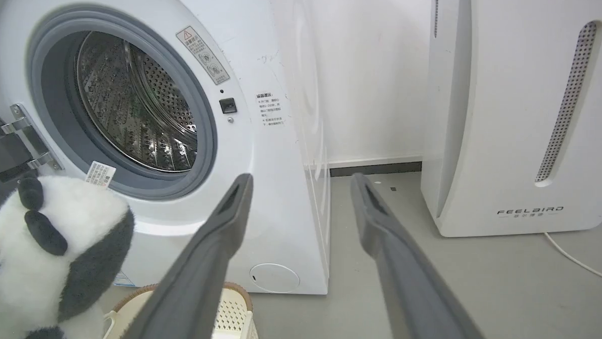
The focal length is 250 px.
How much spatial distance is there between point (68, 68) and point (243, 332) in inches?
22.35

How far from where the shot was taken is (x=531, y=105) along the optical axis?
0.436 m

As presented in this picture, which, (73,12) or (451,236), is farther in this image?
(451,236)

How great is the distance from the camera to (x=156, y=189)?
1.607 ft

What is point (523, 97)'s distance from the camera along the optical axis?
1.416ft

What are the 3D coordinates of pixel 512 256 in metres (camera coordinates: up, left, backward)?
(-0.214, -0.519, -0.599)

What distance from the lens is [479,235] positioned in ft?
2.132

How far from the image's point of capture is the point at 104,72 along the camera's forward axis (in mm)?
502

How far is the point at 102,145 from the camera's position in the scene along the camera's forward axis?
1.727 ft

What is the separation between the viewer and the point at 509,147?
489 millimetres

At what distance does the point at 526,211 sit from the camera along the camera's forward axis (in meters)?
0.581

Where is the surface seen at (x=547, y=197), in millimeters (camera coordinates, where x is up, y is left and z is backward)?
(-63, -558, -546)

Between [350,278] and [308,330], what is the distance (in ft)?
0.527

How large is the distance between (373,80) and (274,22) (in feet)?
1.925

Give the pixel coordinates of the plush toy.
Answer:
(42,260)

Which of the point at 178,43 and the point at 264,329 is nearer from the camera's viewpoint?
the point at 178,43

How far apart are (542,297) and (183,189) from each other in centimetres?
77.7

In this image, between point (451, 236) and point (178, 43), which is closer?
point (178, 43)
